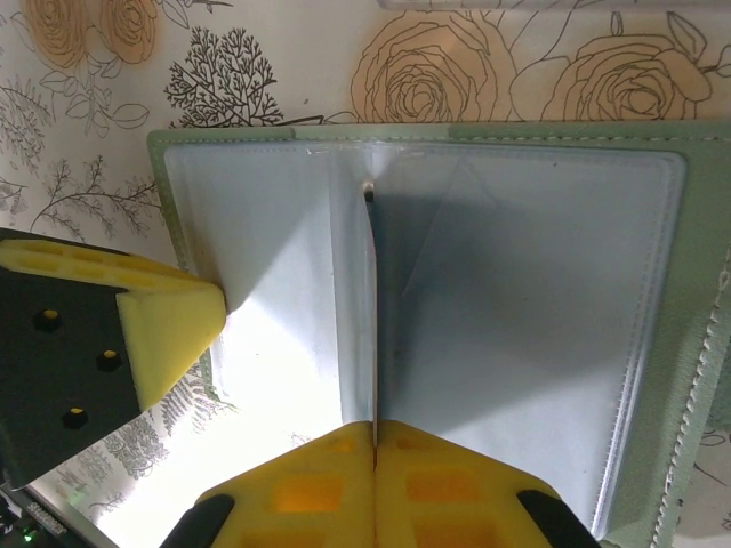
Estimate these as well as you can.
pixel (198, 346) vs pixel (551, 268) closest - Pixel (551, 268)
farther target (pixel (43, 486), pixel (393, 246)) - Pixel (43, 486)
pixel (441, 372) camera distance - 12.3 centimetres
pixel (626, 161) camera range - 8.8 centimetres
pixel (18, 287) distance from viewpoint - 10.2 centimetres
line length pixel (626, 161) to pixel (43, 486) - 44.4 centimetres
